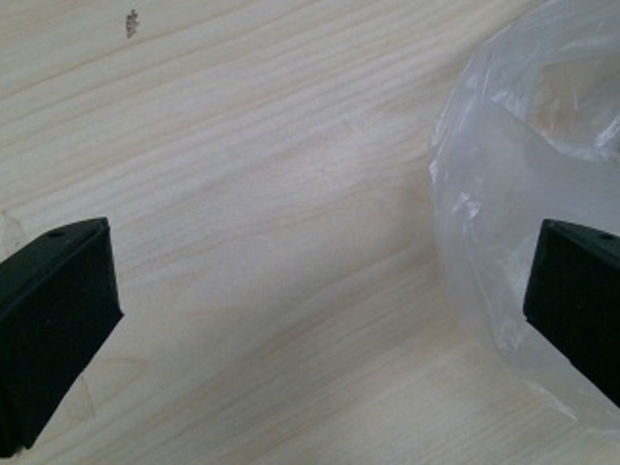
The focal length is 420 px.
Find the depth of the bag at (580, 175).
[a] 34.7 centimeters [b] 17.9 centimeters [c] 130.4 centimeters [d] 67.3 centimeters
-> b
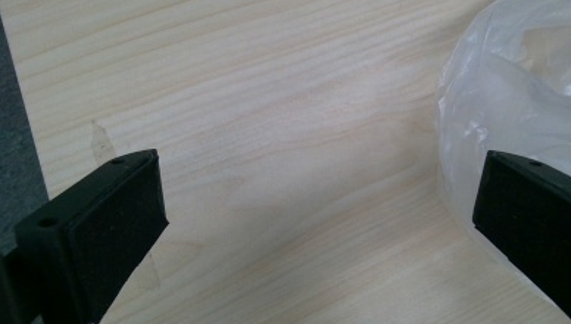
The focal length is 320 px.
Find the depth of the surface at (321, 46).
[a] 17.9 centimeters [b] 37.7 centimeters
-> a
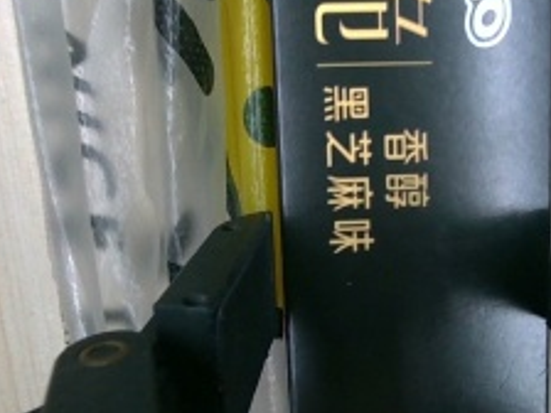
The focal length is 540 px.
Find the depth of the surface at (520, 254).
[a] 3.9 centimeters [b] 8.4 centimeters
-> b
